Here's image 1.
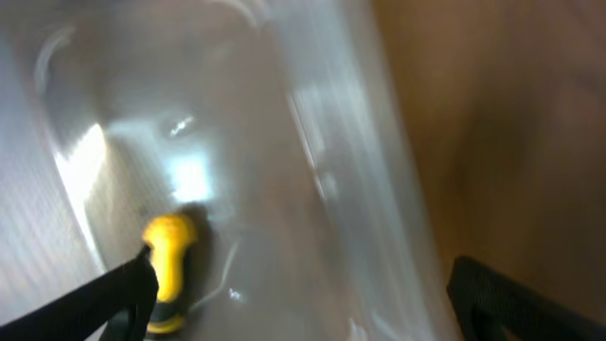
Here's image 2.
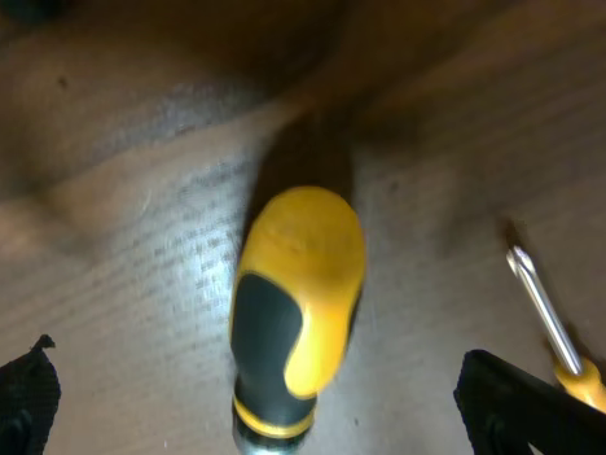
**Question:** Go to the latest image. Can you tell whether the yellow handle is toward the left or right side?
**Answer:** right

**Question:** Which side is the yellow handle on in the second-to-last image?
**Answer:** left

